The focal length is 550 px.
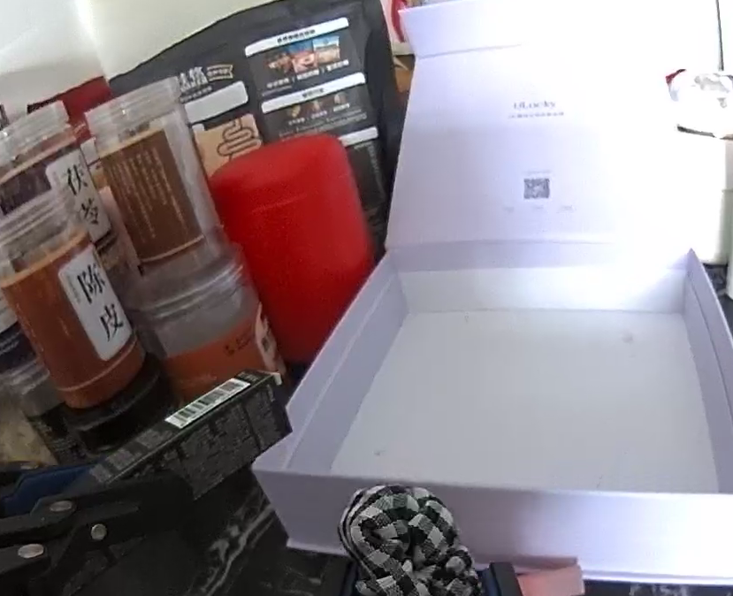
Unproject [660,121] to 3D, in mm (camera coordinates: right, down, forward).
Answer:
(217, -149, 363)

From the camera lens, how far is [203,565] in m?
0.256

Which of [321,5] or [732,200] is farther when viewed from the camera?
[321,5]

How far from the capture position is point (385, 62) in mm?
427

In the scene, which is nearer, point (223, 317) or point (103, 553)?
point (103, 553)

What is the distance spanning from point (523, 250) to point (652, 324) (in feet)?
0.337

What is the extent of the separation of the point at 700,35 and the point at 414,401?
36.00 inches

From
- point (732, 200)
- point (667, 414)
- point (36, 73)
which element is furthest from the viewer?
point (36, 73)

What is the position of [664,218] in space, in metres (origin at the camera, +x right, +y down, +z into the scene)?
(0.198, -0.064, 0.330)

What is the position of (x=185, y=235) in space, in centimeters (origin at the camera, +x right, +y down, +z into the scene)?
(-10.5, -4.0, 30.8)

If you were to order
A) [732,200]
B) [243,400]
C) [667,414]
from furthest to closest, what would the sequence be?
[732,200] → [667,414] → [243,400]

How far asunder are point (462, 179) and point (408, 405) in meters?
0.180

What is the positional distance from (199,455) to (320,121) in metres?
0.328

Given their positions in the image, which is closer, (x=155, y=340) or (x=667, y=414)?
(x=667, y=414)

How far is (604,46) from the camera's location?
1.367ft

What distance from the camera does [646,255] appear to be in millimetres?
333

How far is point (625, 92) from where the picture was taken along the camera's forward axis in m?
0.386

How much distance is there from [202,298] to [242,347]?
4.1 centimetres

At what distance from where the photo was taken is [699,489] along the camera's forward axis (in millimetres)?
216

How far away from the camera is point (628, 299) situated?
352mm

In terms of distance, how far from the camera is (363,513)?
11.3 centimetres

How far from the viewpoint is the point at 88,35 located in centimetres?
41.8

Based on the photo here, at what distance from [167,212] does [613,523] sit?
0.904ft
